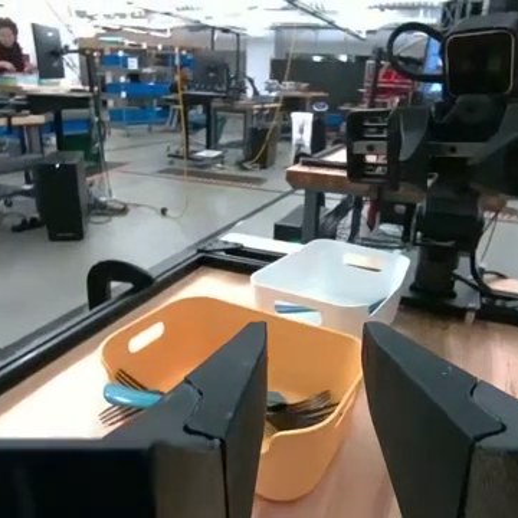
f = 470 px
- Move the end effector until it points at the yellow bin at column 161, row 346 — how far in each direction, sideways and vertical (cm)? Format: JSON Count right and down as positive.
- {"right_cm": -12.4, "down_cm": 17.5}
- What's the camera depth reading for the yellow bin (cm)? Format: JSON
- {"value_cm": 45.2}
